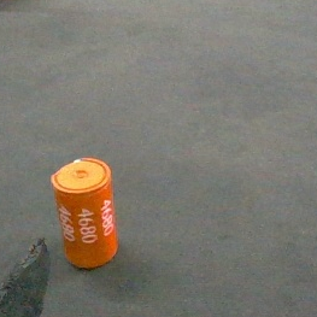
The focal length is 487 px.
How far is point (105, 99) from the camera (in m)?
0.694
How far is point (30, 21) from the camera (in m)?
1.021
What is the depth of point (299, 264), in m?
0.411
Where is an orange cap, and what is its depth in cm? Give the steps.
Location: (84, 212)
Edges: (78, 160), (98, 266)
Span in pixels = √((98 − 78)² + (266 − 160)²) = 108 px
Actual span ≈ 8.9 cm
Distance = focal length × actual span ÷ span in pixels = 487 × 8.9 ÷ 108 = 40.1 cm
